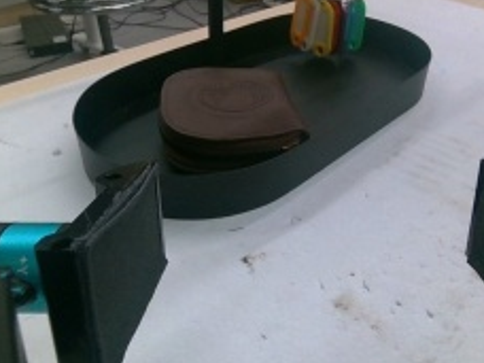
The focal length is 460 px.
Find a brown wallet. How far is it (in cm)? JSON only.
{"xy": [230, 117], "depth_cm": 27.1}
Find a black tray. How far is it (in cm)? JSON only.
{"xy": [355, 90], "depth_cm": 37.6}
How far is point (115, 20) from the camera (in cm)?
229.4
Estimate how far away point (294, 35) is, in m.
0.401
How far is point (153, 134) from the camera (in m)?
0.314
